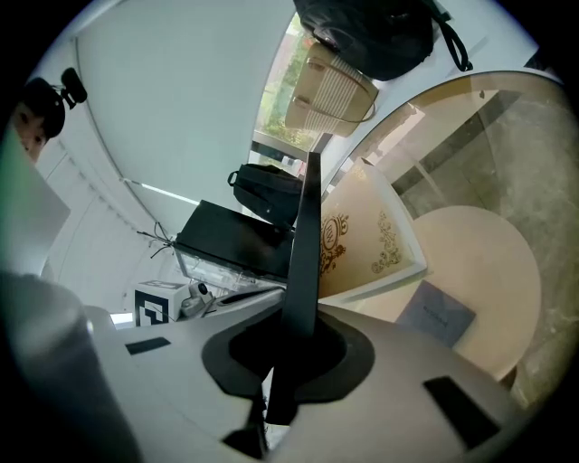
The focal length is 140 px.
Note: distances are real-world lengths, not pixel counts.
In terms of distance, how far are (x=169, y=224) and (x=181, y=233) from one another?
1988 millimetres

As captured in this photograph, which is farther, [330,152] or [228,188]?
[228,188]

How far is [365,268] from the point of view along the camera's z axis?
0.114 metres

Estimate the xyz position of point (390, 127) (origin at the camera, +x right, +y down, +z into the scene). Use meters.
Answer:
(0.178, -0.192, 0.181)

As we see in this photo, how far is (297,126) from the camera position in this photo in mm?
479

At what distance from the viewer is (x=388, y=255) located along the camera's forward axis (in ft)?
0.273

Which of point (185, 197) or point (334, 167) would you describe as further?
point (185, 197)

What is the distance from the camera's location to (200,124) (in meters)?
0.593

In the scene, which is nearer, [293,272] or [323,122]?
[293,272]

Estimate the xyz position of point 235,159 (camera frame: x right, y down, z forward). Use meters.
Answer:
(-0.380, -0.485, 0.812)

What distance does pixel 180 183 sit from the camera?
3.504ft

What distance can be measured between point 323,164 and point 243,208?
2.952 feet

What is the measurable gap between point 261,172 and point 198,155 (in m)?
0.531

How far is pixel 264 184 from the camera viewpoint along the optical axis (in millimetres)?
789

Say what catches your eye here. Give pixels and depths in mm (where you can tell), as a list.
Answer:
- grey card [437,313]
- box [363,239]: 122 mm

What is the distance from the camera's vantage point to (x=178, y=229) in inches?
81.68

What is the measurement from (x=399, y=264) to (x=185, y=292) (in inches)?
8.77

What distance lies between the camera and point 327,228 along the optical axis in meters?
0.162
